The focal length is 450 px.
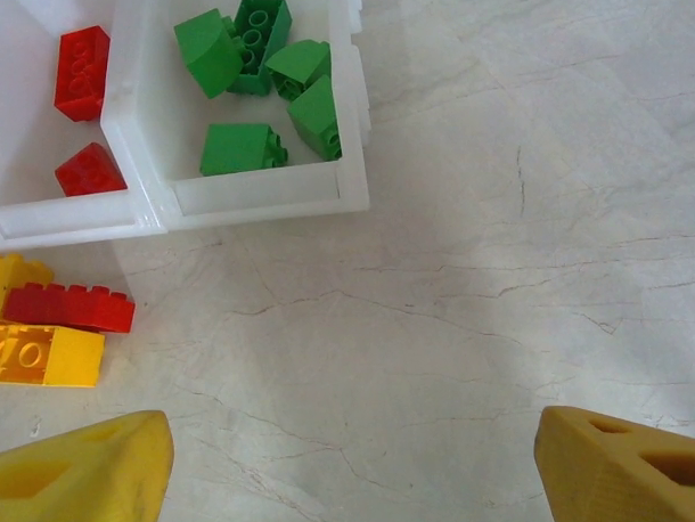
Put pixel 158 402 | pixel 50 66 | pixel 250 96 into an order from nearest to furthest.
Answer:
1. pixel 158 402
2. pixel 250 96
3. pixel 50 66

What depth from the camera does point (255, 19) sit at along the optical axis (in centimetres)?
30.2

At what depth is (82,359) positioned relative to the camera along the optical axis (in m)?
0.256

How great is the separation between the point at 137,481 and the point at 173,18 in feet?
0.893

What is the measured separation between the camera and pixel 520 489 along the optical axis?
215mm

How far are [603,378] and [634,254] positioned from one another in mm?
68

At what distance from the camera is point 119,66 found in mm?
236

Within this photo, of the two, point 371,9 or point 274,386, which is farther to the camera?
point 371,9

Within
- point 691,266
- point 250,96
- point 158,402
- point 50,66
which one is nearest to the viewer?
point 691,266

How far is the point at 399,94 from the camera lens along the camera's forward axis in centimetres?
29.1

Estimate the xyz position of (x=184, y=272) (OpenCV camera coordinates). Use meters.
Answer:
(-0.104, 0.008, 0.282)

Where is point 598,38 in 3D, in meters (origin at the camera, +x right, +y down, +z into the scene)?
(0.156, -0.138, 0.277)

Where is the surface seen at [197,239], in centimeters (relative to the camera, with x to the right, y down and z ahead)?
(-9.6, -1.4, 28.7)

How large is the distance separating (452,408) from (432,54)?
22.3cm

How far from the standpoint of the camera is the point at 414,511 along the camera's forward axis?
22.0 centimetres

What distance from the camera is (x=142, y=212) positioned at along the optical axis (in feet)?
0.823

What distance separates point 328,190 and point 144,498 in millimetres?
178

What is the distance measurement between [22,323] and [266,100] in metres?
0.206

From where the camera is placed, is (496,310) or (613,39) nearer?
(496,310)

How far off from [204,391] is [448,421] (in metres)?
0.138

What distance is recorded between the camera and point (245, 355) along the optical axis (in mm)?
260

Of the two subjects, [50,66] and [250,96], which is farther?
[50,66]

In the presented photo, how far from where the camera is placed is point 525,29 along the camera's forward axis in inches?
11.36
